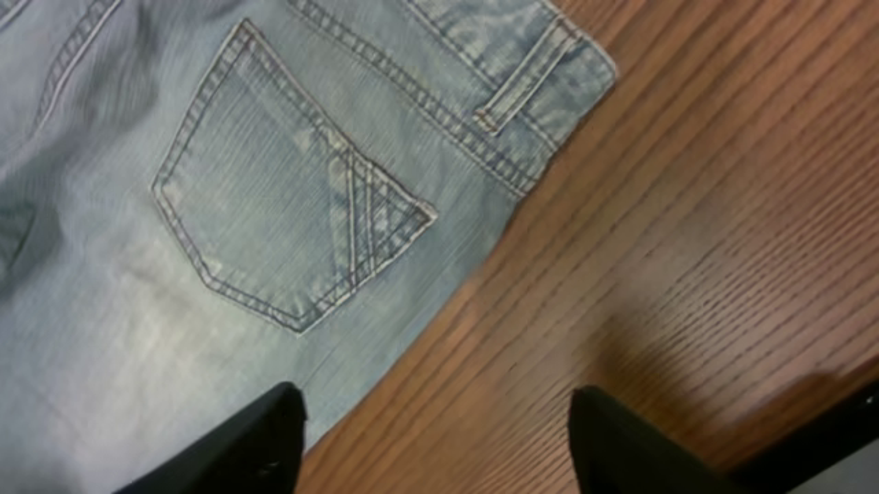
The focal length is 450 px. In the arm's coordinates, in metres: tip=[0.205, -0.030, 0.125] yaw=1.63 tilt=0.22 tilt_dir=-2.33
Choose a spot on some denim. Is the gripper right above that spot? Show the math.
Denim: pixel (276, 155)
Spot straight below the gripper: (477, 243)
Gap right in the image: about -0.106 m
Gap up in the image: about 0.042 m
Image right, in the arm's axes = (cos(yaw), sin(yaw)) = (cos(1.63), sin(1.63)) = (-0.059, 0.998)
Image up, in the arm's axes = (-sin(yaw), cos(yaw)) = (-0.998, -0.059)
Move = gap right * image right + gap up * image up = -0.106 * (-0.059, 0.998) + 0.042 * (-0.998, -0.059) = (-0.036, -0.108) m
Goal = tip + move = (0.205, -0.030) + (-0.036, -0.108) = (0.169, -0.138) m
Length of the move = sqrt((-0.036)^2 + (-0.108)^2) = 0.114 m
Lined up (within 0.02 m)? 0.114 >= 0.02, so no
